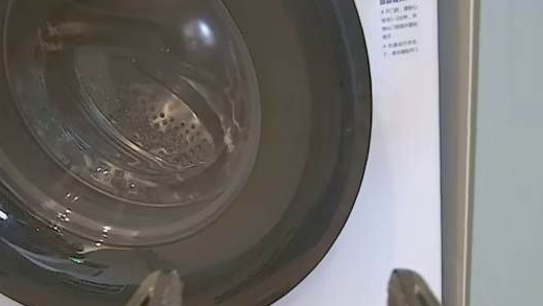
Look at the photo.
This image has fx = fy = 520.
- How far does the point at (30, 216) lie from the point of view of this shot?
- 56.2 centimeters
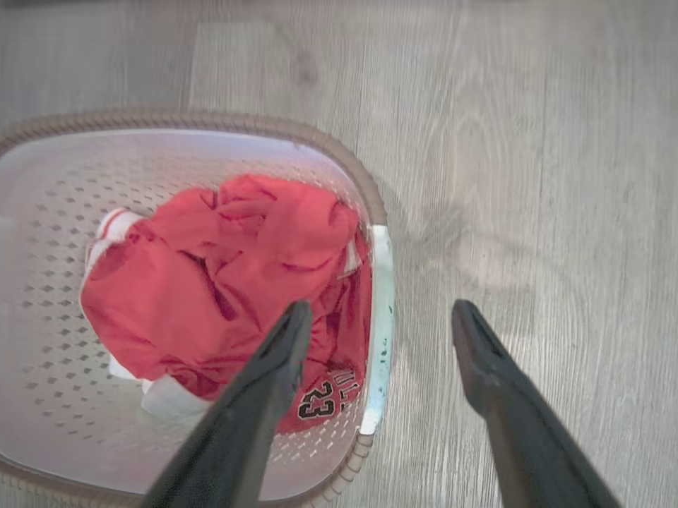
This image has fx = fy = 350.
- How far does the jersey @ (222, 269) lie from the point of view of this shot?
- 30.6 centimeters
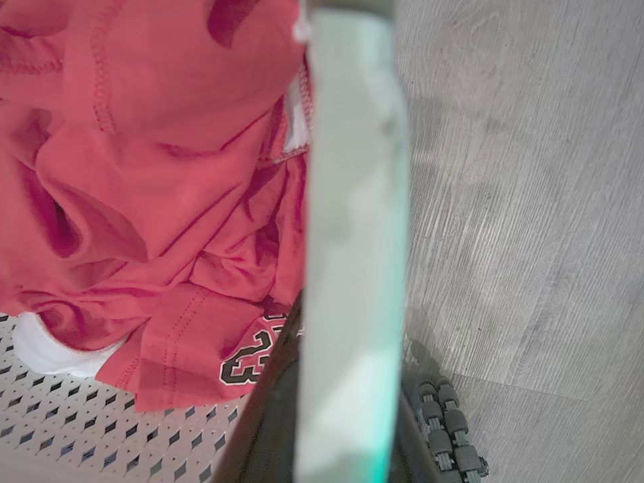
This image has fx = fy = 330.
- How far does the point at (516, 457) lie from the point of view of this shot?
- 47.2 centimeters
